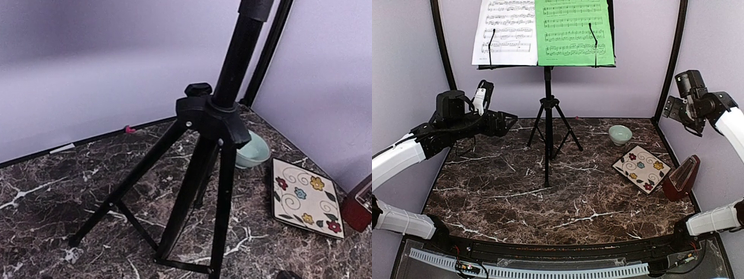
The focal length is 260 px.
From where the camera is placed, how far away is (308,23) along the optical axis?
0.72 metres

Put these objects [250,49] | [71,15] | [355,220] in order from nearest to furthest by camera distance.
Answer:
[250,49] → [71,15] → [355,220]

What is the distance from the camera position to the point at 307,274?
17.28 inches

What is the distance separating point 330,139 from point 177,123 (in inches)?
28.33

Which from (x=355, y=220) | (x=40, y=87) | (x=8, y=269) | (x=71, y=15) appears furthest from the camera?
(x=355, y=220)

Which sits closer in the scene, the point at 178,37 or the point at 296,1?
the point at 178,37

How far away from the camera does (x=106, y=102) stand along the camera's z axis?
0.58 metres

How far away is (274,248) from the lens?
1.563 ft

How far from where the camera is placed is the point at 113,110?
0.61 metres

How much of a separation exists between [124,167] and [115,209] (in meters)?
0.11

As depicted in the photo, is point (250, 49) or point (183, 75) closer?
point (250, 49)

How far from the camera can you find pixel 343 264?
0.47 m

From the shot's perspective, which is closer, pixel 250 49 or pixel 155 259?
pixel 250 49

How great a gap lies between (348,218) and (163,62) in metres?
0.62

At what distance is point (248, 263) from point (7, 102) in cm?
55.0

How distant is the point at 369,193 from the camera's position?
540 mm

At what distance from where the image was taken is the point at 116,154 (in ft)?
1.87

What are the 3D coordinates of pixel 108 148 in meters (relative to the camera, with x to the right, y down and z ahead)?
(-0.175, 0.019, 0.577)

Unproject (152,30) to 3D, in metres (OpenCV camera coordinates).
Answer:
(-0.071, -0.240, 0.542)

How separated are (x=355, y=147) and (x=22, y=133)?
2.948 feet

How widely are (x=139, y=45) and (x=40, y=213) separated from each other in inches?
15.77

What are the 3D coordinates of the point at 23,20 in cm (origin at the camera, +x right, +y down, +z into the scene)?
(-27.1, -20.9, 35.4)

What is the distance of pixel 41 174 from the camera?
0.47m
